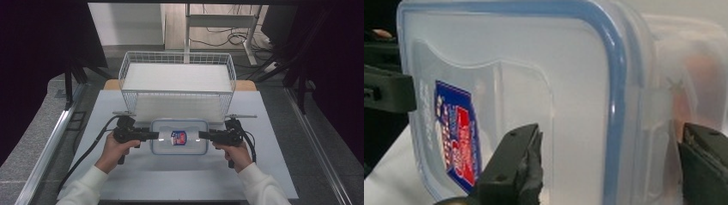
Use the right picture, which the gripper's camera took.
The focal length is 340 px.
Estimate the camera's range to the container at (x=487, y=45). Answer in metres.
0.148 m.

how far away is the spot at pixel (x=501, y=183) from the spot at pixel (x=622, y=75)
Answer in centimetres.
3.7 cm.

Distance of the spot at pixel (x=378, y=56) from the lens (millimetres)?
262 mm.

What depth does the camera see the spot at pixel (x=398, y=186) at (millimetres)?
449 mm.

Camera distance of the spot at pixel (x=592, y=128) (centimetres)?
8.9 cm.

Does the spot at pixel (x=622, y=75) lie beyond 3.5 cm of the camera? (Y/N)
Y.

